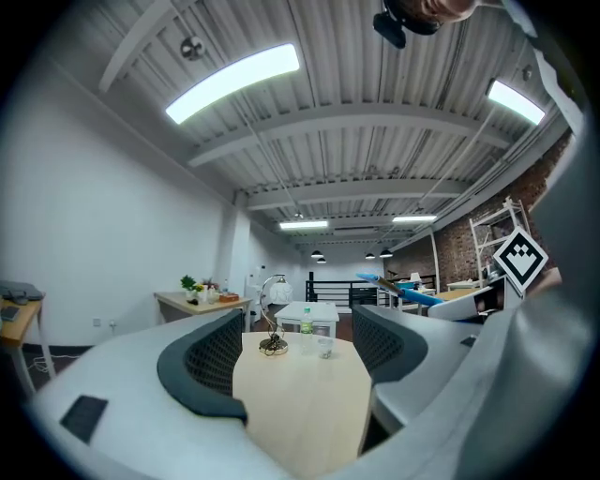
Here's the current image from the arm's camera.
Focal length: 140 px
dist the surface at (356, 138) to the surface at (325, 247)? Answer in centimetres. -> About 451.7 cm.
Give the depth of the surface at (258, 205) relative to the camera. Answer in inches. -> About 123.3 in.
